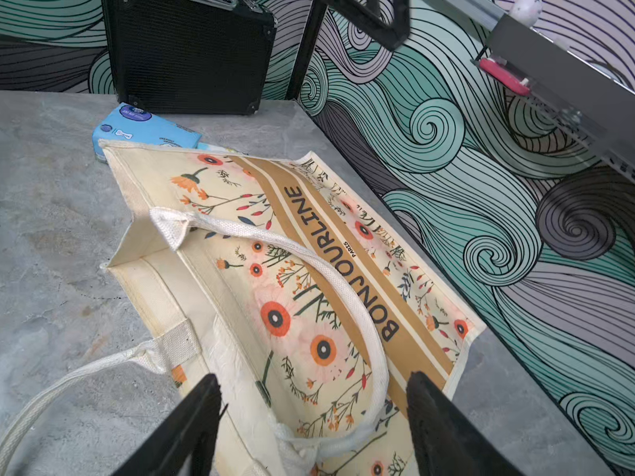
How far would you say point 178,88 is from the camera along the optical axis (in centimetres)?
52.7

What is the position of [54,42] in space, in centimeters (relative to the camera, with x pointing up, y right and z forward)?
(33.3, -48.3, 47.0)

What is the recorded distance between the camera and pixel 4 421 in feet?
0.789

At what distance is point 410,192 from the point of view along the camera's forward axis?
681 millimetres

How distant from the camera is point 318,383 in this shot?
0.749 feet

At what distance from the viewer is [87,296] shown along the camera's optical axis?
1.058 ft

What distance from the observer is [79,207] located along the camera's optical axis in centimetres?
37.9

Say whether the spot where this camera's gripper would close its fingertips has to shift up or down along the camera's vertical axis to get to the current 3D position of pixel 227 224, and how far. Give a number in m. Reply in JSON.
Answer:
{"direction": "up", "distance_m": 0.061}

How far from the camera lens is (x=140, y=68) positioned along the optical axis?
463mm

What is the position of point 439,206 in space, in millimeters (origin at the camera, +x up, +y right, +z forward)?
(70, 286, 637)

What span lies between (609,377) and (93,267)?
0.850 m

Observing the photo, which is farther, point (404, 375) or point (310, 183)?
point (310, 183)

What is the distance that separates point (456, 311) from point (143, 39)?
62.9cm

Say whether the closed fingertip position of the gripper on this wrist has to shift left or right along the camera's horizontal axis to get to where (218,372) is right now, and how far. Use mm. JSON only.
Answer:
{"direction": "left", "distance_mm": 80}

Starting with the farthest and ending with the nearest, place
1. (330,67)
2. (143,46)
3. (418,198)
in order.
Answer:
(330,67), (418,198), (143,46)

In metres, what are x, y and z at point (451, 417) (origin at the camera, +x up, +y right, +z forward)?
(-0.045, 0.036, 0.074)

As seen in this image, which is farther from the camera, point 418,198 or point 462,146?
point 418,198

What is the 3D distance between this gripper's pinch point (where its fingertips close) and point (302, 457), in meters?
0.125

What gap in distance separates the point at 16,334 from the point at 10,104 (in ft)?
1.286

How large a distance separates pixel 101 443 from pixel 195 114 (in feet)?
1.868

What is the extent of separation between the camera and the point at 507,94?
0.505 m

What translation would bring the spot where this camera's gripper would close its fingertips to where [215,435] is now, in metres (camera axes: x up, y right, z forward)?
(-0.013, -0.033, -0.005)

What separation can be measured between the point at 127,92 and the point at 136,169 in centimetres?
39.0

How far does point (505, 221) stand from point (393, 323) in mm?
413

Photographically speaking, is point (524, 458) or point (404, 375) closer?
point (404, 375)

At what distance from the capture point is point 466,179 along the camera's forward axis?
23.11 inches

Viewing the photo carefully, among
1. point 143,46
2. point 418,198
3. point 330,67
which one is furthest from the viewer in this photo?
point 330,67
